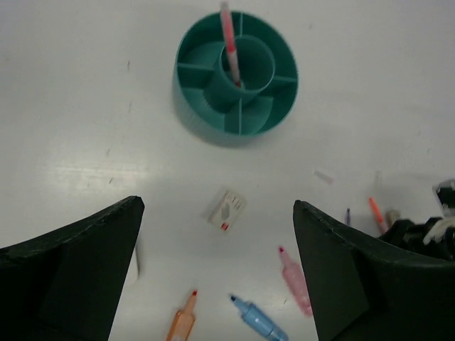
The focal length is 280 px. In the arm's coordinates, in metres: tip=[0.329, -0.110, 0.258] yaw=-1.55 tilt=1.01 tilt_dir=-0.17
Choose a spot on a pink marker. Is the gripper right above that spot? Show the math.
Pink marker: pixel (293, 273)
Where the gripper would land: (172, 201)
Error right in the picture ~ 0.181 m
Error up in the picture ~ -0.108 m
Picture right, in the arm's axes = (cos(yaw), sin(yaw)) = (cos(-1.55), sin(-1.55)) = (0.021, -1.000)
Picture up, in the arm's axes = (-sin(yaw), cos(yaw)) = (1.000, 0.021)
Move = error right * picture right + error up * picture up = 0.181 * (0.021, -1.000) + (-0.108) * (1.000, 0.021) = (-0.104, -0.183) m
Target = tip + move = (0.329, -0.110) + (-0.104, -0.183) = (0.225, -0.293) m
Length of the move = sqrt((-0.104)**2 + (-0.183)**2) = 0.210 m
Lined up (within 0.02 m)? 0.210 >= 0.02, so no
